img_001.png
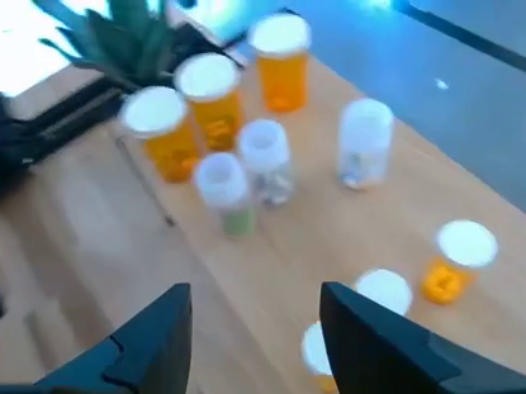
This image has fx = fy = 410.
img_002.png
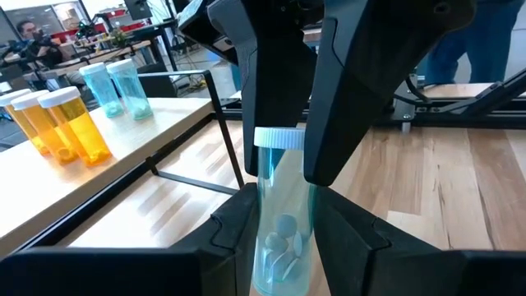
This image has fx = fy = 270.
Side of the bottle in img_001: right.
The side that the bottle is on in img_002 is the left.
